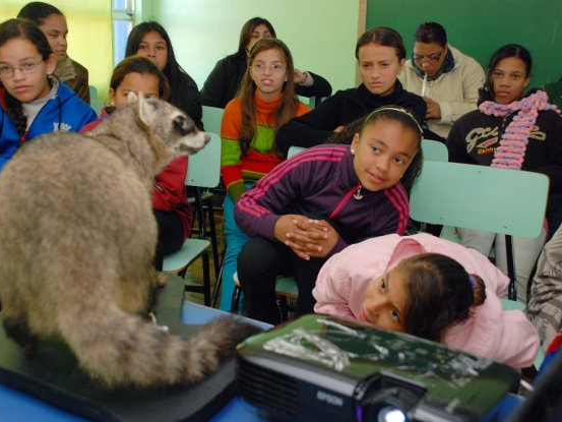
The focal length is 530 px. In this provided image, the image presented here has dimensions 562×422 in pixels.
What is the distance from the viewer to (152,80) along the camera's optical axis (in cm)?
175

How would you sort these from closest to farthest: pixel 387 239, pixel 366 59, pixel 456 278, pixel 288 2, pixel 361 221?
pixel 456 278
pixel 387 239
pixel 361 221
pixel 366 59
pixel 288 2

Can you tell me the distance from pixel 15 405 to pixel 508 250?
1556 millimetres

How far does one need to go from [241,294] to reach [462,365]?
1296mm

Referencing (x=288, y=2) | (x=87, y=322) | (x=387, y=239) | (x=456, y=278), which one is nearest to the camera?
(x=87, y=322)

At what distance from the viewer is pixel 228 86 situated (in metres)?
3.26

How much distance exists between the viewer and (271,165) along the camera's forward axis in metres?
2.43

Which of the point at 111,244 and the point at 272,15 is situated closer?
the point at 111,244

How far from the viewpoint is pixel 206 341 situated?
2.20 feet

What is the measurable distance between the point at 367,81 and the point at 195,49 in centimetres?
300

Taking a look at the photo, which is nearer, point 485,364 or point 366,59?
point 485,364

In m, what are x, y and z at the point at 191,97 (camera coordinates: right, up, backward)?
(-0.45, 0.57, -2.65)

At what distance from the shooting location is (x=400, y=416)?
0.55m

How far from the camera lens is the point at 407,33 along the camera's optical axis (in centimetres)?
384

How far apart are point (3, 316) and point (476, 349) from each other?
2.47 feet

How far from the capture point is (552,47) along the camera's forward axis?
356cm

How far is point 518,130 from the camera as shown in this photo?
7.71ft

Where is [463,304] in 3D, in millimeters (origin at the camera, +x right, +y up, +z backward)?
(305, -156, -884)

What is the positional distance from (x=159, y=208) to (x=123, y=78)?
0.44 metres

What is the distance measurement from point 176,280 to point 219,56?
13.0 feet

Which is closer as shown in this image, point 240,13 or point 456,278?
point 456,278

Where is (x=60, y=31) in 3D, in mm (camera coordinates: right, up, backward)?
(-1090, 889, -2605)

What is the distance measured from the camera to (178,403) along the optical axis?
2.12 feet
